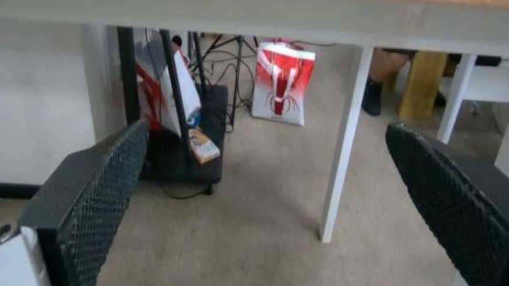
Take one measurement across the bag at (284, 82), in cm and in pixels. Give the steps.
True size: about 27.6 cm
Endpoints: (255, 77), (307, 86)
Size in the image = sqrt((307 - 255)^2 + (86 - 77)^2) = 53 px
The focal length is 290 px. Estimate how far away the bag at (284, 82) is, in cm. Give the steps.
Depth = focal length * true size / size in the image = 290 * 27.6 / 53 = 151.0 cm
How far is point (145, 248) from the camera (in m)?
0.93
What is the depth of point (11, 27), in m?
0.83
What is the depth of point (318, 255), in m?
0.96
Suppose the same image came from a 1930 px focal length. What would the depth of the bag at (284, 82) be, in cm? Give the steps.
Depth = focal length * true size / size in the image = 1930 * 27.6 / 53 = 1005.1 cm
